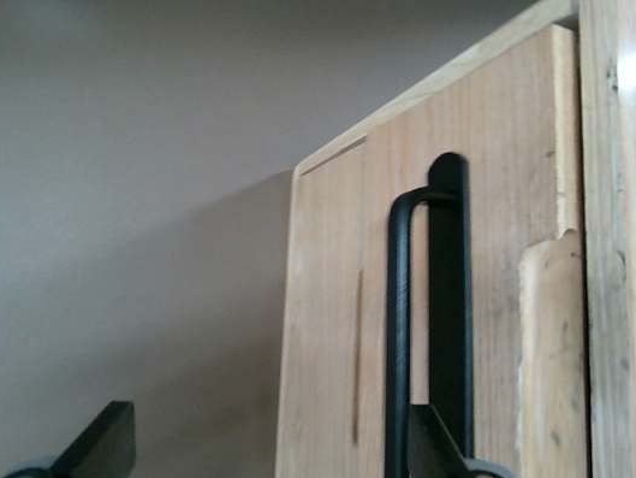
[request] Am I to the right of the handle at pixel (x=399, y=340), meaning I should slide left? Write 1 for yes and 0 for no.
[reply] 0
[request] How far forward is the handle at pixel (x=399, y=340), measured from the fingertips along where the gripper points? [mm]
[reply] 41 mm
